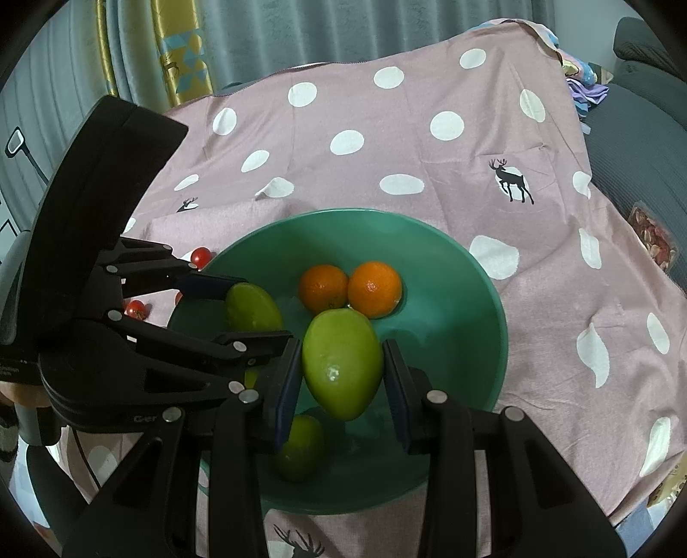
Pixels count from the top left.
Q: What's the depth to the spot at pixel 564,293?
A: 219 mm.
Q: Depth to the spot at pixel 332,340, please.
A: 104 mm.
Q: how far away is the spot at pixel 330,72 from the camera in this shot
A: 474 mm.
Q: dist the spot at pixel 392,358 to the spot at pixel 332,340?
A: 25 mm.
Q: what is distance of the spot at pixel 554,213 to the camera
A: 318 mm.
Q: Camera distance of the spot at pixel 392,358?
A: 100 mm.
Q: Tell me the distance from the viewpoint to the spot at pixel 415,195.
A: 352 mm.
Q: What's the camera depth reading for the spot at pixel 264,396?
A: 77 mm.
